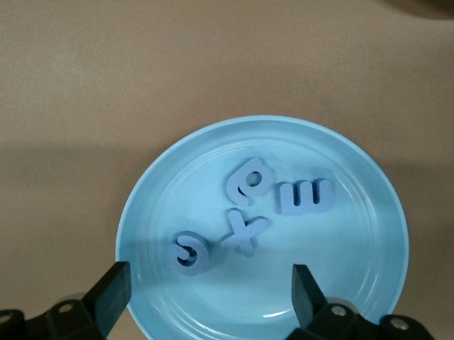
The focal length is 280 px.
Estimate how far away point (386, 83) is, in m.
0.190
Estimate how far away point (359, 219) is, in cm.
19.8
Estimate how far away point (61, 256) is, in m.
0.211
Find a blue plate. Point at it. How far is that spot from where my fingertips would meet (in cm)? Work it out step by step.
Where the fingertips would meet: at (211, 276), depth ≈ 16.4 cm
Blue plate: at (352, 244), depth ≈ 20.3 cm
Ahead = object depth - fingertip depth = 20.3 - 16.4 = 3.9 cm
Right of the fingertips ≈ 10.2 cm
Down from the fingertips ≈ -0.9 cm
Straight-line distance = sqrt(ahead^2 + right^2 + down^2) = sqrt(3.9^2 + 10.2^2 + (-0.9)^2) = 11.0 cm
